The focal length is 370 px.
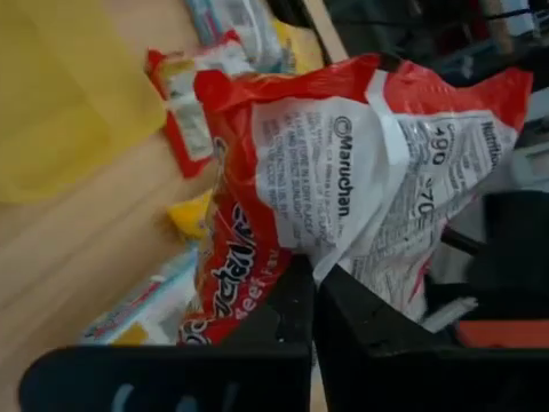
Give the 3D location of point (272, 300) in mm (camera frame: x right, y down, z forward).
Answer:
(0, 19, 75)

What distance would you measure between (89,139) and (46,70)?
59mm

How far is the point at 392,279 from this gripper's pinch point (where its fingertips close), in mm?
29

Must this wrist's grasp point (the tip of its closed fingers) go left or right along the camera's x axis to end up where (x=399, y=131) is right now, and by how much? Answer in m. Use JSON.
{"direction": "right", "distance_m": 0.024}

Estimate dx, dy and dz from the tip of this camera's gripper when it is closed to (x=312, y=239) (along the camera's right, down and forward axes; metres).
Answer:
(-0.001, -0.011, -0.012)

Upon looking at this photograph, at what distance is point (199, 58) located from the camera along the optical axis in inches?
14.05

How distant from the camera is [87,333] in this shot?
0.255 m

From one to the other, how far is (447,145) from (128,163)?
28.5 centimetres

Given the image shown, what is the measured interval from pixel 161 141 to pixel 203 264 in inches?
10.67

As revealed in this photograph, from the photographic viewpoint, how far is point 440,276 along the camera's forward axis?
0.760 m

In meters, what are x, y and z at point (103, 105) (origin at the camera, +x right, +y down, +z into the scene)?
(-0.147, -0.086, 0.319)

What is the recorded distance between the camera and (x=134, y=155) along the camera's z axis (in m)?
0.334

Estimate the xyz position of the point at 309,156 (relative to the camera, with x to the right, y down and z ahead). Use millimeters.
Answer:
(9, -13, 97)

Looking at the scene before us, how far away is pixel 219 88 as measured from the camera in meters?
0.102

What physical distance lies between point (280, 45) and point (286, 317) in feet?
1.570

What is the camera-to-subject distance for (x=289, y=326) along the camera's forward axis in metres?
0.064

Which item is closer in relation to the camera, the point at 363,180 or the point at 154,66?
the point at 363,180

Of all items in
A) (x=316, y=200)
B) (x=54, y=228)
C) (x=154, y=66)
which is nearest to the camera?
(x=316, y=200)

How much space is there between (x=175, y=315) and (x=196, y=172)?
14.4 centimetres

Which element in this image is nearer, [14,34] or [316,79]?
[316,79]

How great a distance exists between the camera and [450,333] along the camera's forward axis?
2.480 feet

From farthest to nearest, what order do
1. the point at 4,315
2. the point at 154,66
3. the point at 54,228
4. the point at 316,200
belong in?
the point at 154,66 → the point at 54,228 → the point at 4,315 → the point at 316,200

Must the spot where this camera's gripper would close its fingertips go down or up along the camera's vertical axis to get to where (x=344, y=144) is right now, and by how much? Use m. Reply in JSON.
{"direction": "up", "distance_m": 0.036}

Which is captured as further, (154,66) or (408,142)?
(154,66)

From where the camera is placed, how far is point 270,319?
67 millimetres

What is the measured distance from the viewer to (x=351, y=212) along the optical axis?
0.098m

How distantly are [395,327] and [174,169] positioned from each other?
328 mm
